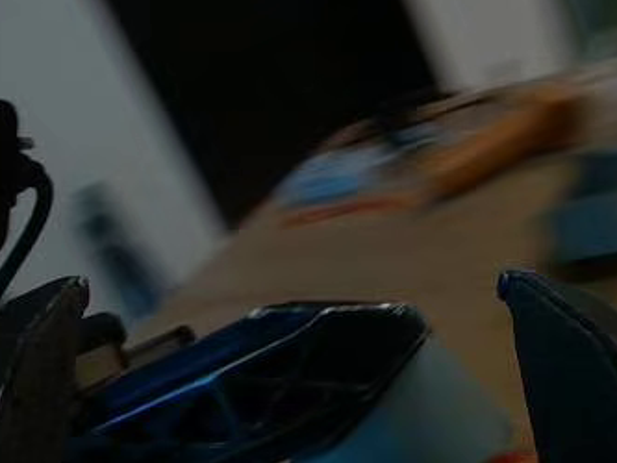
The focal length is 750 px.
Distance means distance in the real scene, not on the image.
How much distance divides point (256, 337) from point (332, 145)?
0.63m

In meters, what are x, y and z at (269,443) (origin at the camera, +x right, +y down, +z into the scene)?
(-0.006, 0.034, 0.122)

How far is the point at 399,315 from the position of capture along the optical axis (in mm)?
123

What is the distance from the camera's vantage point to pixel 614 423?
8.2 cm

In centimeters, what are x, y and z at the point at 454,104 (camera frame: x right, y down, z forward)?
(14.2, -12.5, 74.5)

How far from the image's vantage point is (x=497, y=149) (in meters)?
0.55

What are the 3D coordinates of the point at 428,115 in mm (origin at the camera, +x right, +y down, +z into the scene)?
(115, -113, 737)

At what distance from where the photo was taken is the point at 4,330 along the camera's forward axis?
86 millimetres

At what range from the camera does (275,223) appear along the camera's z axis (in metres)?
0.72

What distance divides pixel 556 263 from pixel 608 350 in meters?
0.33

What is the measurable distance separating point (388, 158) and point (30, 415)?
2.028 feet

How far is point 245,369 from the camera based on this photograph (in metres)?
0.12

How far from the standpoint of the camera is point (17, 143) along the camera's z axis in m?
0.18

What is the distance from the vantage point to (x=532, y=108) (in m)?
0.55

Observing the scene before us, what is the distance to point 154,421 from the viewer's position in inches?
4.94

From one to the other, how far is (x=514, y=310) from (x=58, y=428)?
6.4 centimetres

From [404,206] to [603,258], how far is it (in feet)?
0.78
